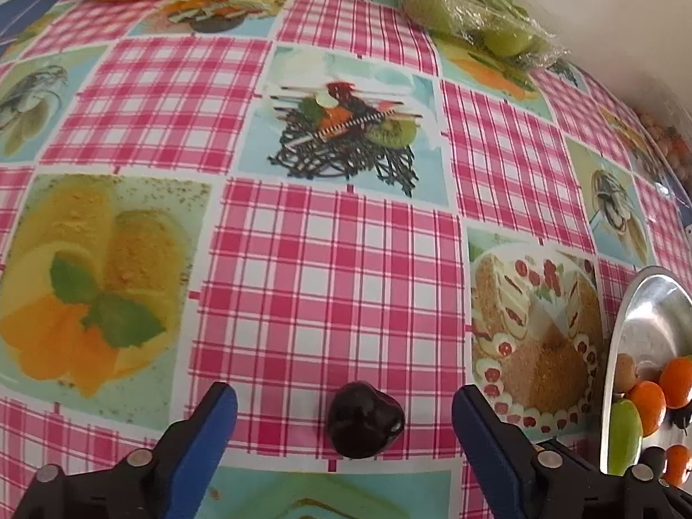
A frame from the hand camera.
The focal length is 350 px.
[request] What's the dark cherry located at 365,420's width?
[reply] For the dark cherry located at 365,420, the width is 1.1 inches.
